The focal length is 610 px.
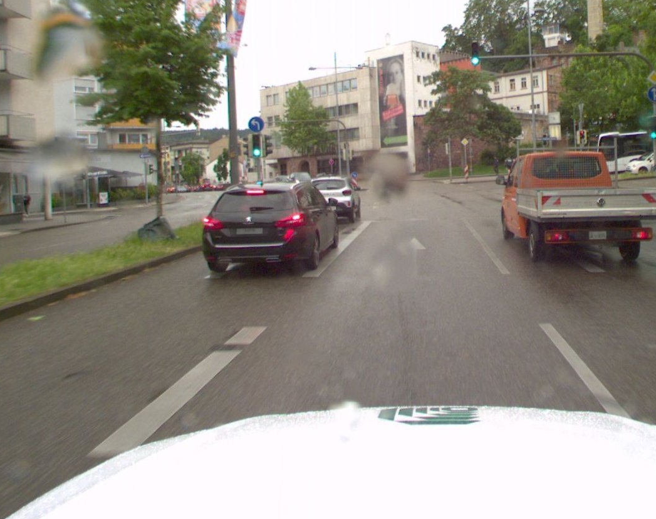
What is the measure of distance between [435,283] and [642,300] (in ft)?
9.07

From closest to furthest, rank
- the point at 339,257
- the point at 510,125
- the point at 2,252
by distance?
the point at 339,257
the point at 2,252
the point at 510,125

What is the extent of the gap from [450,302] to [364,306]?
1.05 meters

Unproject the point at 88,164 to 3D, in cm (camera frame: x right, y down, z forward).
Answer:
(-1718, -714, 4753)

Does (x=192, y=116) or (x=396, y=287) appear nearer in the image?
(x=396, y=287)

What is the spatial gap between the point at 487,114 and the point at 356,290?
58.6 m

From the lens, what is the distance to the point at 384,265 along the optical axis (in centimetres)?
1047

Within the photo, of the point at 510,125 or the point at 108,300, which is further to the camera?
the point at 510,125

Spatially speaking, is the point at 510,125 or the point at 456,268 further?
the point at 510,125

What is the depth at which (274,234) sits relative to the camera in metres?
9.35

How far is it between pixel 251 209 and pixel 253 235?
381mm

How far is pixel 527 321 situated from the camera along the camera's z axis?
630 centimetres

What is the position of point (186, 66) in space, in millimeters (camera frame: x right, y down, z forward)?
(-3110, -4347, 13969)

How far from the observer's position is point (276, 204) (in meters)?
9.37

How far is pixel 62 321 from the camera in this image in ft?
24.7

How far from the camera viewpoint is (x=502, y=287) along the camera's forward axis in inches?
321

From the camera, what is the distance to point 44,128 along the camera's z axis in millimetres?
33391

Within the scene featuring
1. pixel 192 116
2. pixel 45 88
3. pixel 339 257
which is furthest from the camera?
pixel 45 88

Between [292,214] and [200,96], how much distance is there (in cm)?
561

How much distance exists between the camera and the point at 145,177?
49.5m

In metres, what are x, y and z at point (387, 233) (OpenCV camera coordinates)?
(1.58, -0.65, 15.19)

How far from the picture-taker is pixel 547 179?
10716 millimetres

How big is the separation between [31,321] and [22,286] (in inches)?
57.4
